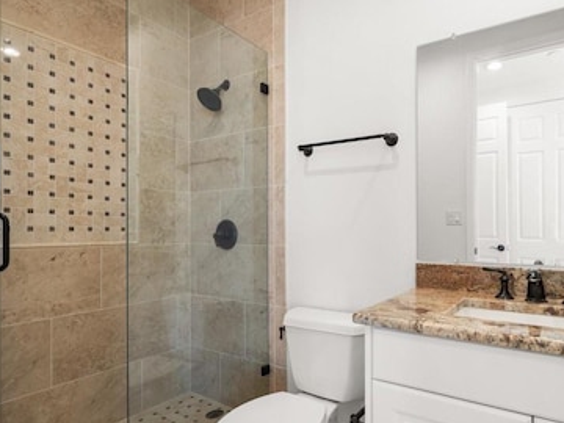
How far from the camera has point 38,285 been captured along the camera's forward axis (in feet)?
6.12

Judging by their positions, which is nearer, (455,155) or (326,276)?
(455,155)

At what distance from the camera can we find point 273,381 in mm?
1910

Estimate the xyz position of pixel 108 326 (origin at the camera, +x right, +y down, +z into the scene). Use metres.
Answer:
(-0.88, 0.62, 2.05)

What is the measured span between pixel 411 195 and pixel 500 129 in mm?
420

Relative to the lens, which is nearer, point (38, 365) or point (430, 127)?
point (430, 127)

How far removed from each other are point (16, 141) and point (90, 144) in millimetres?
297

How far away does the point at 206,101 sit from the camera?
1.88 meters

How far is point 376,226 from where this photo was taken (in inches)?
62.1

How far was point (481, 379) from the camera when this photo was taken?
79cm

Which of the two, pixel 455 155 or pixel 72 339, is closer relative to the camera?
pixel 455 155

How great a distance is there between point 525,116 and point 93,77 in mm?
2064

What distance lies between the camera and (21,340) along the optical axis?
1.80m

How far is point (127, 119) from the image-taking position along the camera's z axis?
5.20ft

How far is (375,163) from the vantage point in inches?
62.8

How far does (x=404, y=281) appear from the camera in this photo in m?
1.48

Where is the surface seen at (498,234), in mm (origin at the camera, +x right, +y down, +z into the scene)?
(831, 88, 1254)

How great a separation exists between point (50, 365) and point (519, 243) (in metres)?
2.13

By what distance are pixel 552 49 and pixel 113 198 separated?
2.12 m

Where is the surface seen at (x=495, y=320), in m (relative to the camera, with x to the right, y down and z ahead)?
(0.67, 0.34, 1.01)

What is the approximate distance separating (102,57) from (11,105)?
514 mm
